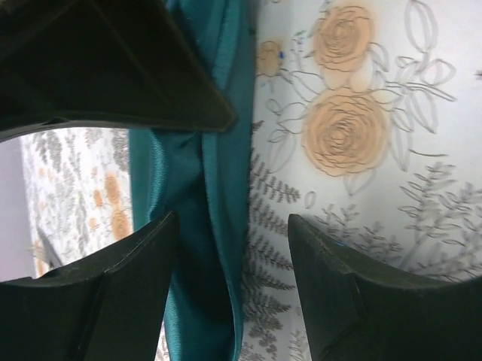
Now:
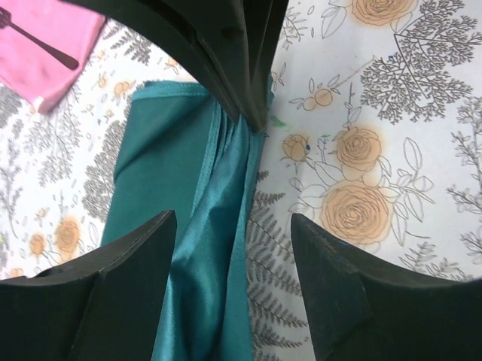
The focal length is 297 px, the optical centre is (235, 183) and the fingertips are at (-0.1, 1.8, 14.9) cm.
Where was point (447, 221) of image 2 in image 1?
[475, 126]
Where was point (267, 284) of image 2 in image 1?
[258, 226]
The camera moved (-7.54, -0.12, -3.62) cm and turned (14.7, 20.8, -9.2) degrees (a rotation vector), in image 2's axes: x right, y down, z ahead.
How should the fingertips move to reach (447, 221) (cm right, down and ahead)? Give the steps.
Same point in image 1: (475, 126)
Lens distortion: small
Without the rotation = (475, 126) rotated by (-14.7, -20.8, 9.2) degrees = (331, 231)
Parallax in x = 331 − 447 = -116 px
Pixels from centre = 331 − 235 = 96 px
Depth = (focal length × move right − pixels from centre × move ahead) / parallax = (297 × (-7.54) − 96 × (-3.62)) / (-116) = (-2239.38 − (-347.52)) / (-116) = -1891.86 / (-116) = 16.3 cm
Right of the camera ≈ 11.9 cm
Down from the camera ≈ 2.1 cm
From the fingertips = (right, down, depth) − fingertips = (11.9, 2.1, 16.3) − (-0.1, 1.8, 14.9) = (12.0, 0.3, 1.4) cm
If I closed now, would that point be between the fingertips? no
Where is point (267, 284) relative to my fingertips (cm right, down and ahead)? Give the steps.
Same point in image 1: (258, 226)
Lens distortion: small
Without the rotation = (258, 226) rotated by (-14.7, -20.8, 9.2) degrees = (130, 307)
Parallax in x = 130 − 267 = -137 px
Pixels from centre = 130 − 235 = -105 px
Depth = (focal length × move right − pixels from centre × move ahead) / parallax = (297 × (-7.54) − (-105) × (-3.62)) / (-137) = (-2239.38 − 380.1) / (-137) = -2619.48 / (-137) = 19.1 cm
Right of the camera = (x − centre x) × depth / focal length = (267 − 235) × 19.1 / 297 = 2.1 cm
Down from the camera = (y − centre y) × depth / focal length = (284 − 183) × 19.1 / 297 = 6.5 cm
From the fingertips = (right, down, depth) − fingertips = (2.1, 6.5, 19.1) − (-0.1, 1.8, 14.9) = (2.2, 4.7, 4.2) cm
If I closed now, would that point be between the fingertips? no
